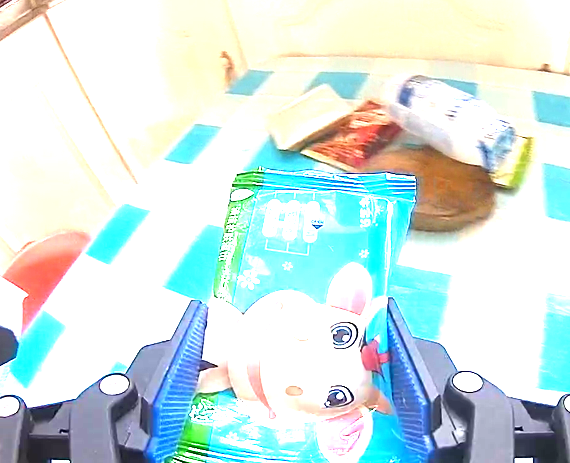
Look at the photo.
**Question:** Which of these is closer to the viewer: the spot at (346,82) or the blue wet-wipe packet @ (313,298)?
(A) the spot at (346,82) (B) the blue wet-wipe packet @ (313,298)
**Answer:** B

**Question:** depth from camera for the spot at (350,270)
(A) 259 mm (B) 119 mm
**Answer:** B

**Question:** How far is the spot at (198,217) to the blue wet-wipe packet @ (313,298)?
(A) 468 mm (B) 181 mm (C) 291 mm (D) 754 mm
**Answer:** B

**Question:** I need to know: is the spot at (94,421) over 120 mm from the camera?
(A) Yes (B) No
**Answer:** B

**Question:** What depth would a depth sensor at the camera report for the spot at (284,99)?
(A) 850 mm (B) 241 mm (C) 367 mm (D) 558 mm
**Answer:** C

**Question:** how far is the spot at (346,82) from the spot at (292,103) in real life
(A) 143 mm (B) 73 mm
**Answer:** B

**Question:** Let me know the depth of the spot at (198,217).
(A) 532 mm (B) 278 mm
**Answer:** B

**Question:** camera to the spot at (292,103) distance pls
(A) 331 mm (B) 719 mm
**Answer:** A

